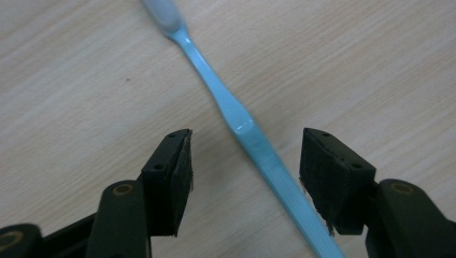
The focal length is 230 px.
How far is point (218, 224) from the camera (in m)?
0.131
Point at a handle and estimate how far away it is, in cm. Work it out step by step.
Pixel: (242, 120)
Opposite edges: (234, 134), (253, 121)
Apparent size = √((253 − 234)² + (134 − 121)²) = 23 px
Real size ≈ 1.2 cm
Distance from the camera = focal length × real size ÷ apparent size = 230 × 1.2 ÷ 23 = 12.0 cm
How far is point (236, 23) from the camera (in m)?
0.118
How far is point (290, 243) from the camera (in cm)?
13.7
